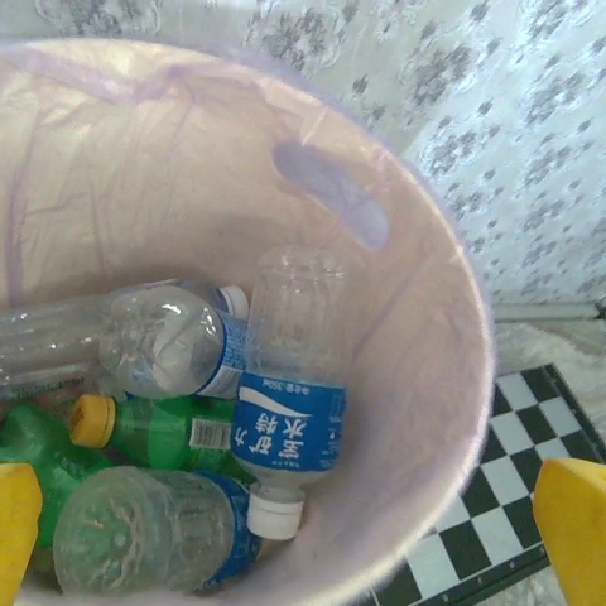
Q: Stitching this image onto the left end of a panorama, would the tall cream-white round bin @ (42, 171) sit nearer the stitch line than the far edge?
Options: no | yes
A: no
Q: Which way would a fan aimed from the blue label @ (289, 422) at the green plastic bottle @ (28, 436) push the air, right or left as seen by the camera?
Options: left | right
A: left
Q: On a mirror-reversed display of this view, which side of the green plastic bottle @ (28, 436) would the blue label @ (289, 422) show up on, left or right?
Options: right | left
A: left
